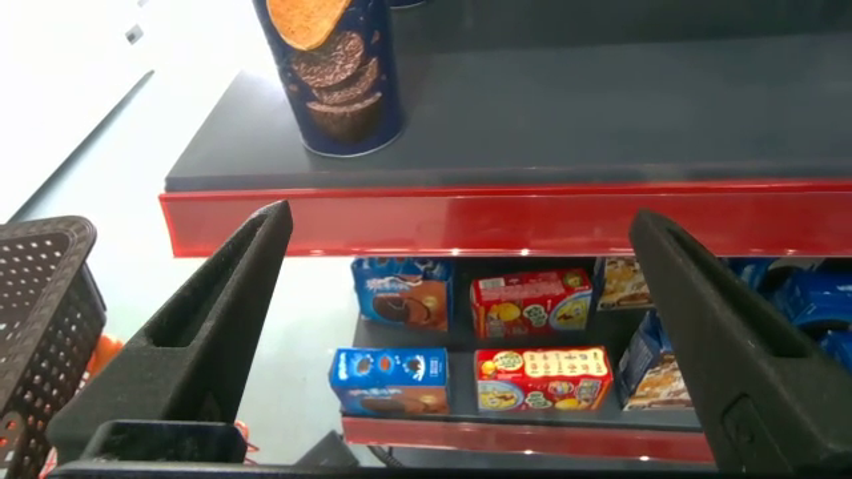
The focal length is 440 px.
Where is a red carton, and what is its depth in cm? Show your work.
Position in the image: (557, 378)
Edge pixels: (477, 381), (611, 377)
Span in pixels = sqrt((611 - 477)^2 + (381 - 377)^2) = 134 px
True span ≈ 14.7 cm
Distance from the camera = focal length * true span / span in pixels = 440 * 14.7 / 134 = 48.3 cm
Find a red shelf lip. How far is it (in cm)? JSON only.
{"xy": [770, 217], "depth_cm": 22.1}
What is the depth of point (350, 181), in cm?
24.3
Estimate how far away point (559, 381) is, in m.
0.482
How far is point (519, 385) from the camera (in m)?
0.487
